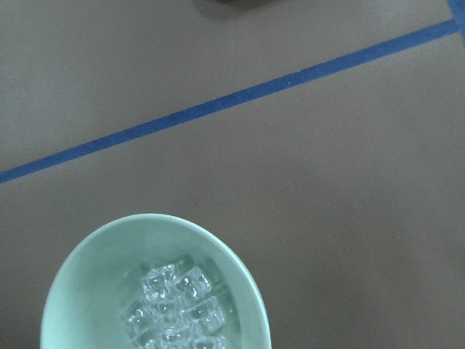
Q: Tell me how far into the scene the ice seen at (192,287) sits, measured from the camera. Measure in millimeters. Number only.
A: 226
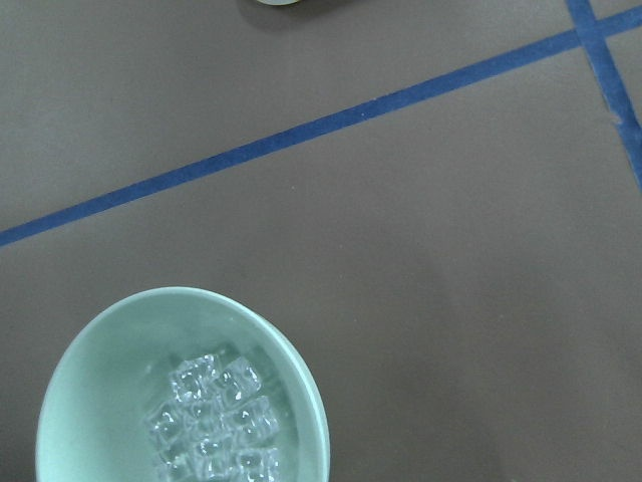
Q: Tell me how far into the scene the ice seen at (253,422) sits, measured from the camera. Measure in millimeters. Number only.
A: 233
